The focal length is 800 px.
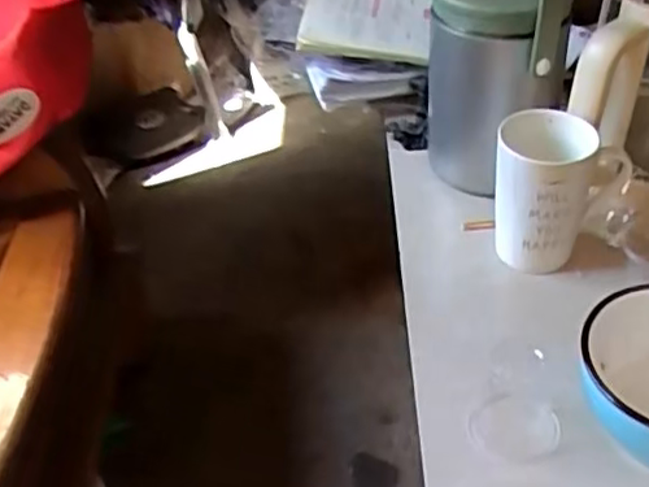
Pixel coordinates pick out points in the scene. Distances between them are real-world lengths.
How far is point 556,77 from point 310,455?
0.626 metres

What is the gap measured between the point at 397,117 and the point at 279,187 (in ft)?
2.183

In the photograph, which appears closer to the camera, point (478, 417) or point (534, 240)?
point (478, 417)

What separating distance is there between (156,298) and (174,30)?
635 millimetres

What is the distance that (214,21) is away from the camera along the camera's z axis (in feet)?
5.578

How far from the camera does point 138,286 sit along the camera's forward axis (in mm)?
1186

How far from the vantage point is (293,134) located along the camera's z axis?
5.763 feet

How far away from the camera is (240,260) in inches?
53.66

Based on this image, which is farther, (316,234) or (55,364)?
(316,234)

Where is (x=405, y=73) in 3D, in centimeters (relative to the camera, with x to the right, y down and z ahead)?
(9.1, -19.2, 88.8)

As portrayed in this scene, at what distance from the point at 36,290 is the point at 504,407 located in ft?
1.776

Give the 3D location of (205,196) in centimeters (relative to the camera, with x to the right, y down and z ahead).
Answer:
(-22.1, -8.8, 150.7)

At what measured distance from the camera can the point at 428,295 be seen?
721 mm

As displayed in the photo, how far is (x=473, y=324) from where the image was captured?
667 millimetres

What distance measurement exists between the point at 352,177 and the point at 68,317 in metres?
0.608

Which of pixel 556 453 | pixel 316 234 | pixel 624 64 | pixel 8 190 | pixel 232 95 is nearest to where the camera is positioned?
pixel 556 453

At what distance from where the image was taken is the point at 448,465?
1.836 feet

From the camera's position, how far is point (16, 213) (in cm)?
100.5

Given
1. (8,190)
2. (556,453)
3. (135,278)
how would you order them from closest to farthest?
1. (556,453)
2. (8,190)
3. (135,278)

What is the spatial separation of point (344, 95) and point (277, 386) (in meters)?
0.494

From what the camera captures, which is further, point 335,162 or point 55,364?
point 335,162

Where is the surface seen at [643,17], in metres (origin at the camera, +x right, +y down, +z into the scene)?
(0.269, -0.191, 0.649)

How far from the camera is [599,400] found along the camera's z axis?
20.30 inches
